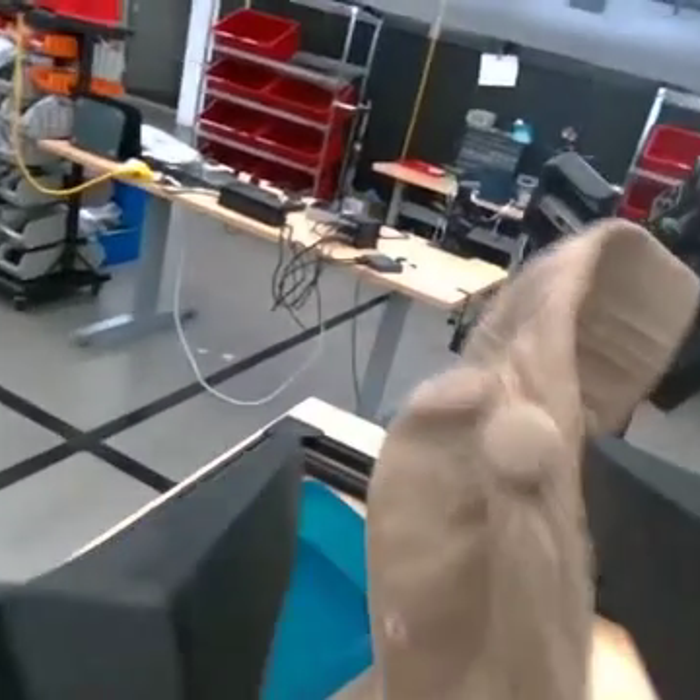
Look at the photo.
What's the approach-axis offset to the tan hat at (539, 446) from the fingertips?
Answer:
19 millimetres
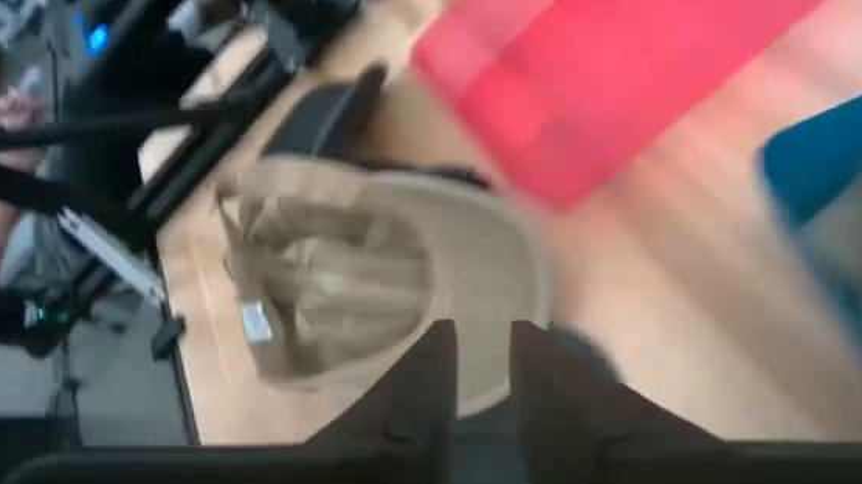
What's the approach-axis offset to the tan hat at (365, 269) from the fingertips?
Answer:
255 millimetres
